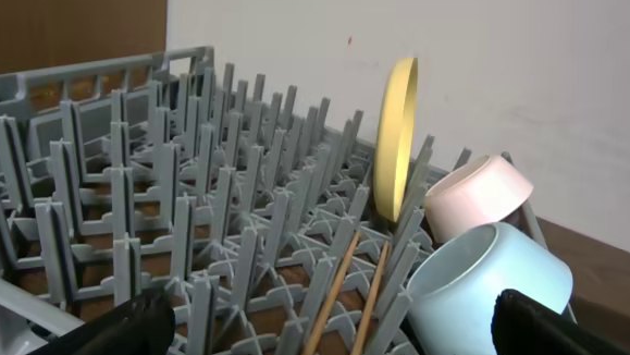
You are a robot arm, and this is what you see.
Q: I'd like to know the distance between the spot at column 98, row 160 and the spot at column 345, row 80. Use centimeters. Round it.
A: 38 cm
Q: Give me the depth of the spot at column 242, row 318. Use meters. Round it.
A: 0.26 m
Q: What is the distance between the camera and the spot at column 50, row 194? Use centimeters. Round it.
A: 34 cm
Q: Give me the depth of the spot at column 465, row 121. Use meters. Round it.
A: 0.56 m
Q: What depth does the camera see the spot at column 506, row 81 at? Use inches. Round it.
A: 20 in
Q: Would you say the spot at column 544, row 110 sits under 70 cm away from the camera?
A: yes
